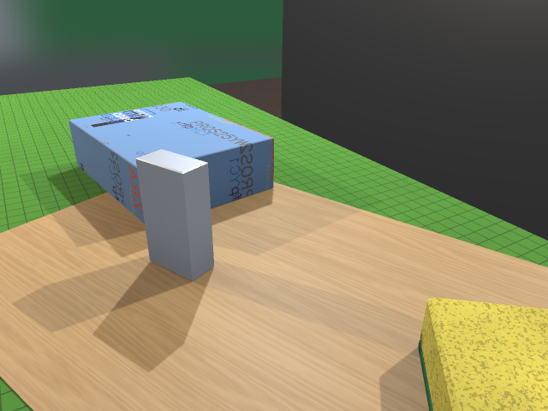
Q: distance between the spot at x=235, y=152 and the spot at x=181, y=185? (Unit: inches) 5
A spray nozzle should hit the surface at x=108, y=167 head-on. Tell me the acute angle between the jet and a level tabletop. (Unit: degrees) 0
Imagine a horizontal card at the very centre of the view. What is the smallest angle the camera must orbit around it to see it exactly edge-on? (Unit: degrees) 27
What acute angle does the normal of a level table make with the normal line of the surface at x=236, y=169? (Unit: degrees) 90
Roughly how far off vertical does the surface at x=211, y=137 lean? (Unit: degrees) 90
